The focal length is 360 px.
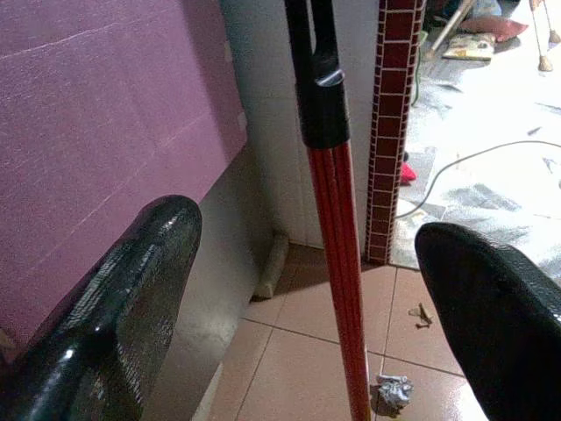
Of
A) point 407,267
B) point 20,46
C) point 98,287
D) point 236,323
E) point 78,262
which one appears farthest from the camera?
point 407,267

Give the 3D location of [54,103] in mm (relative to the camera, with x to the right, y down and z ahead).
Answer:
(-236, -108, 367)

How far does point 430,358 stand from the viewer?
2.824 feet

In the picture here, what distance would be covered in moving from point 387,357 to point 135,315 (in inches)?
36.49

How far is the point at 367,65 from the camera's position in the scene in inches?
28.82

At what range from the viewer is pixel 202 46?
1.986ft

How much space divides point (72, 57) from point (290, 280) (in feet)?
2.695

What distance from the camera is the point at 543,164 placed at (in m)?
1.347

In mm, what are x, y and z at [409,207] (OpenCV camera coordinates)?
(444, -1, 1255)

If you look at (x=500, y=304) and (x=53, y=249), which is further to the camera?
(x=53, y=249)

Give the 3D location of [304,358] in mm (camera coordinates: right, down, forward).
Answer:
(53, 378, 894)

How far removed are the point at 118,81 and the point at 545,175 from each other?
1443mm

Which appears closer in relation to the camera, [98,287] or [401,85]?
[98,287]

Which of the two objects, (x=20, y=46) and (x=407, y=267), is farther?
(x=407, y=267)

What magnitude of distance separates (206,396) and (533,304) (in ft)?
2.839

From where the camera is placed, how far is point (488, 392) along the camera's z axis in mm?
72

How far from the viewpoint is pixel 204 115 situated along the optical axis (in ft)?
2.071

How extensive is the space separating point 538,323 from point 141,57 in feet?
1.720

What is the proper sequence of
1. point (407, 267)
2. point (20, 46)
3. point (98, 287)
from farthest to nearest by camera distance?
point (407, 267) > point (20, 46) > point (98, 287)

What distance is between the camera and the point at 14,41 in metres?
0.328

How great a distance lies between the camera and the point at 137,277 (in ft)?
0.209

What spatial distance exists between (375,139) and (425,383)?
57.6 cm

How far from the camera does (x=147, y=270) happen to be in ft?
0.217
